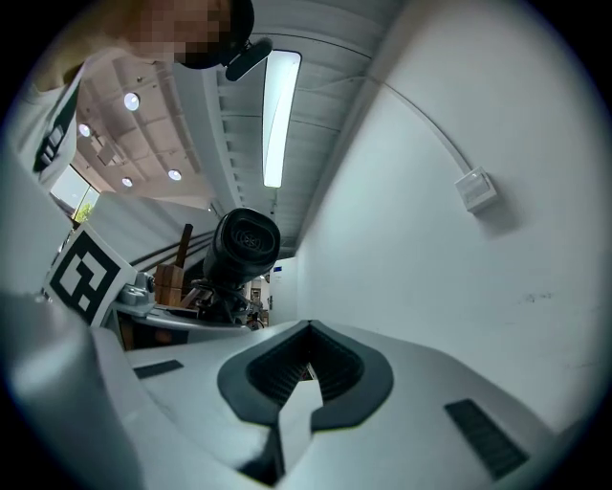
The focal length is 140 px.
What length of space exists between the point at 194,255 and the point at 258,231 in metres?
4.150

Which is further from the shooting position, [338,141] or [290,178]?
[290,178]

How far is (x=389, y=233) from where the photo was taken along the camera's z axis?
56.6cm

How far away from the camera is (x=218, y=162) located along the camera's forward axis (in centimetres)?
124.4

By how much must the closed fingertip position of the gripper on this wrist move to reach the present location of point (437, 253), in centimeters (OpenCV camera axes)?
(39.5, -3.1, 24.0)

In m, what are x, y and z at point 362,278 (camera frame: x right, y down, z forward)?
(0.297, 0.172, 0.738)

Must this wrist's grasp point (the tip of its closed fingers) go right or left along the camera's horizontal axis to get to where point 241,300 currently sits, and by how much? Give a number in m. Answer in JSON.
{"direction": "left", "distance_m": 0.074}

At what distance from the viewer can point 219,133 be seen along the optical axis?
1.055 meters

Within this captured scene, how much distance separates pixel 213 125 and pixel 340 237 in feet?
4.806

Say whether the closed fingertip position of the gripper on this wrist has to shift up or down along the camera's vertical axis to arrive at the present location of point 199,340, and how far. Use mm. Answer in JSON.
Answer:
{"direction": "down", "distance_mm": 25}

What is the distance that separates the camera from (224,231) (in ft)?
0.420

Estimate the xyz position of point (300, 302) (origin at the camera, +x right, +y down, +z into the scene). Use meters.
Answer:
(-0.117, 1.002, 2.441)

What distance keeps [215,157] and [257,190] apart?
2.744ft

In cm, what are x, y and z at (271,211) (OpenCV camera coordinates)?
(-64.4, -61.7, 248.6)

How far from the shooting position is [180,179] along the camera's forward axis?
11.696 feet

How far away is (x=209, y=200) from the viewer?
15.516 ft

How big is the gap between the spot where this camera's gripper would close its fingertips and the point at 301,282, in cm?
244.9

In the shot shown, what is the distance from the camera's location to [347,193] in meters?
0.992

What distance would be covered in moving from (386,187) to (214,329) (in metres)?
0.739

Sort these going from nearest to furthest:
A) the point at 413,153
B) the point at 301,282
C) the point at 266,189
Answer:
the point at 413,153 → the point at 266,189 → the point at 301,282

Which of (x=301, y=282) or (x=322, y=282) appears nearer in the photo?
(x=322, y=282)

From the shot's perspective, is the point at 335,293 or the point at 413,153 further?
the point at 335,293

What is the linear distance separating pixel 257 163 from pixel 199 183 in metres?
3.889

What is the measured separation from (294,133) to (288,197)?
3.306 feet

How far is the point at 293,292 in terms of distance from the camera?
2.982 m

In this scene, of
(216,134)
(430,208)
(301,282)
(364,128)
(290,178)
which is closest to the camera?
(430,208)

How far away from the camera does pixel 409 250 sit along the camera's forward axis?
0.456 m
